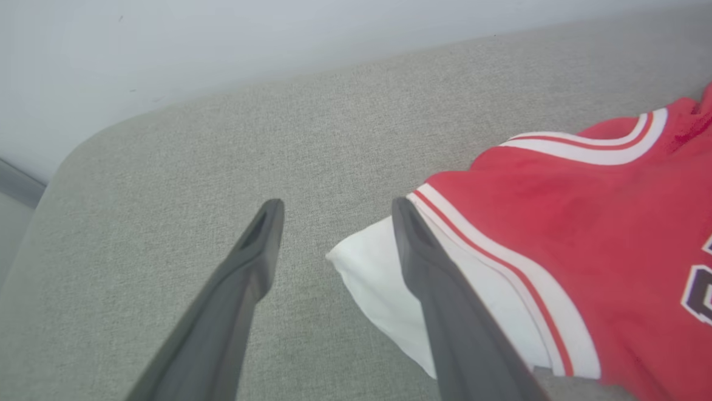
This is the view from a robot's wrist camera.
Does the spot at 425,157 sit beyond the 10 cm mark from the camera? yes
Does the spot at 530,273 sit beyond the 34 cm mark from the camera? no
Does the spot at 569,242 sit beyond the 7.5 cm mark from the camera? yes
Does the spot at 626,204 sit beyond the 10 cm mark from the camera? yes
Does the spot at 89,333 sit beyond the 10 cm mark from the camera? yes
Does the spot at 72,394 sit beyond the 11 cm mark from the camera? yes
